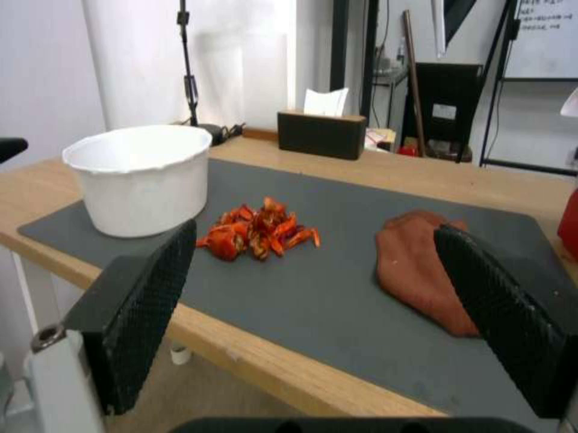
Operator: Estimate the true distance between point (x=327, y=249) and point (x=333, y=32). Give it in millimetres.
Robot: 671 mm.
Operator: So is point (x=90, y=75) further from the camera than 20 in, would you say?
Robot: Yes.
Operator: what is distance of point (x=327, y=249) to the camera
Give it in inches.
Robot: 17.2 in.
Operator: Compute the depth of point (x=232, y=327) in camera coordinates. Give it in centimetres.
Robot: 31.7 cm.
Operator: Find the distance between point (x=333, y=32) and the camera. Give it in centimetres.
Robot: 91.1 cm.
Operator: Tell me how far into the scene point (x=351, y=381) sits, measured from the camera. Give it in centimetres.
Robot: 26.7 cm.
